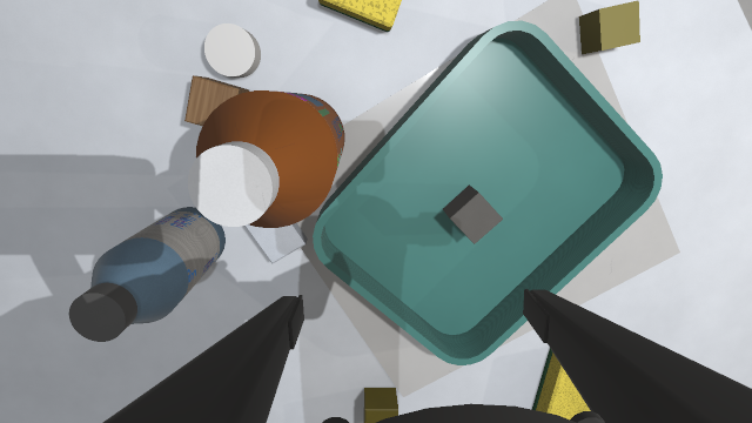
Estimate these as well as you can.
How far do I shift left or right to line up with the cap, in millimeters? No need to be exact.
left by 119 mm
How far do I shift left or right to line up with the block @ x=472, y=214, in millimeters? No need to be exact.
right by 63 mm
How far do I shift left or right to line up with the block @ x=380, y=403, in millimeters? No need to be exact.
left by 10 mm
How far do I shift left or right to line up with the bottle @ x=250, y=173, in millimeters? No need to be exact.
left by 57 mm
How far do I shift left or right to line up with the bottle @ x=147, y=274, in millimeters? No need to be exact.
left by 152 mm
